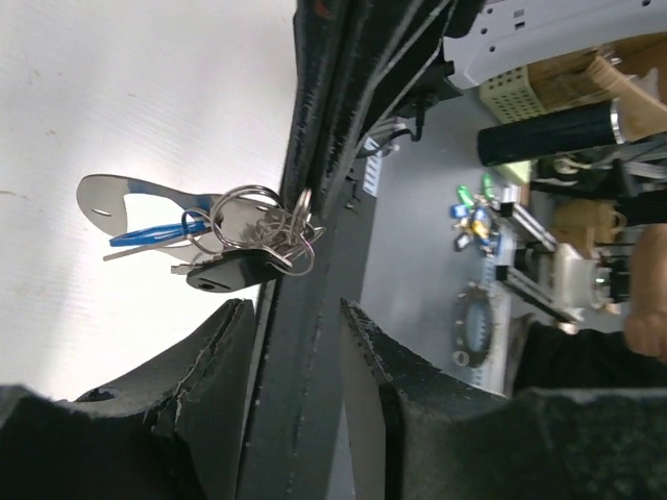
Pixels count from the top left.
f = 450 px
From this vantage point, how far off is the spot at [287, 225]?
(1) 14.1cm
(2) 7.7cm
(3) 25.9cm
(1)

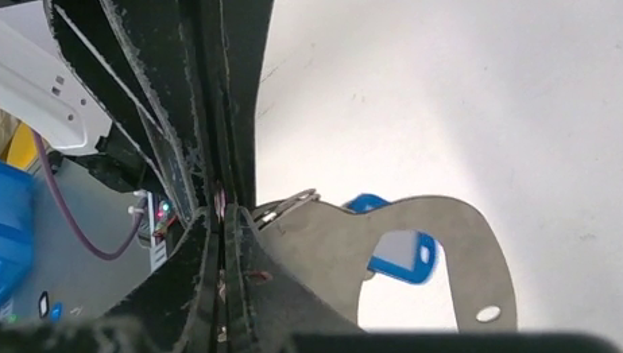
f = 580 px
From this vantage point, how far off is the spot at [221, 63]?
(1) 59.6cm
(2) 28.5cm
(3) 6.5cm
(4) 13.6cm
(4)

